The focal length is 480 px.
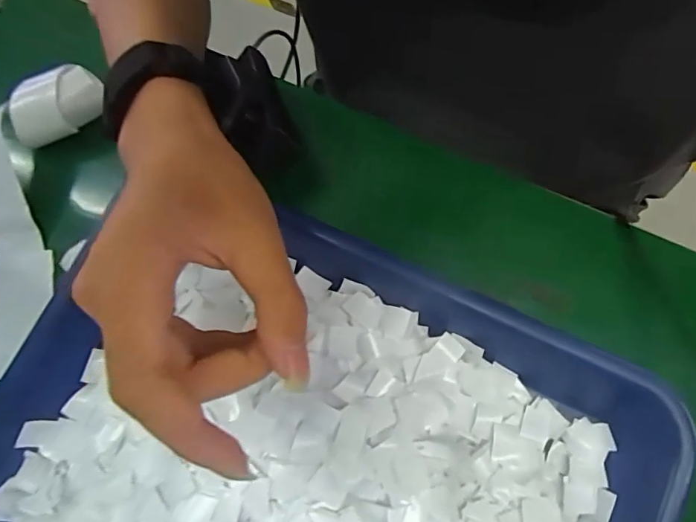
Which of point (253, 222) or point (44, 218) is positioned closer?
point (253, 222)

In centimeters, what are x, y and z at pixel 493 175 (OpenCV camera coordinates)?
(10.0, -5.8, 31.7)

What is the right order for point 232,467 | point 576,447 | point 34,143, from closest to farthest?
point 232,467 < point 576,447 < point 34,143

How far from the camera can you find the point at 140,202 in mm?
174

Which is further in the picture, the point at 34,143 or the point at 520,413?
the point at 34,143

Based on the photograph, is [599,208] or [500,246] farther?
[500,246]

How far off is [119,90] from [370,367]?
0.611 ft

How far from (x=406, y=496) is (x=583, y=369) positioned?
0.121 meters

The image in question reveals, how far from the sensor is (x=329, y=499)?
0.243 metres

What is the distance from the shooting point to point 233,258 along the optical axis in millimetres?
190

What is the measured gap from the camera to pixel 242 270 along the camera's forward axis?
18.9cm

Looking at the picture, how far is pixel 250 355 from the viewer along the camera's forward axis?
0.619 feet

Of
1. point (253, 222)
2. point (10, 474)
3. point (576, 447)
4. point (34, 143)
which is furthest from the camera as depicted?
point (34, 143)

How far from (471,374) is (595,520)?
9.6 centimetres

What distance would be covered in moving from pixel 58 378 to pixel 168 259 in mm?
173

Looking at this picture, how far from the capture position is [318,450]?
250 mm

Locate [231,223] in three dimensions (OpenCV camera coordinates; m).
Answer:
(-0.045, -0.015, 0.190)

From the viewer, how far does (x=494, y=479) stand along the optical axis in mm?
242

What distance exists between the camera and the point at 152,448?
0.272 meters

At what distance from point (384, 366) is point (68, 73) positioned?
0.267 metres

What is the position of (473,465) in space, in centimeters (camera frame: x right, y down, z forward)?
(6.6, 10.7, 24.4)

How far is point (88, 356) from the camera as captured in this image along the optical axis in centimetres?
29.1

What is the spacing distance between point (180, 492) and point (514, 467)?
17.7 centimetres
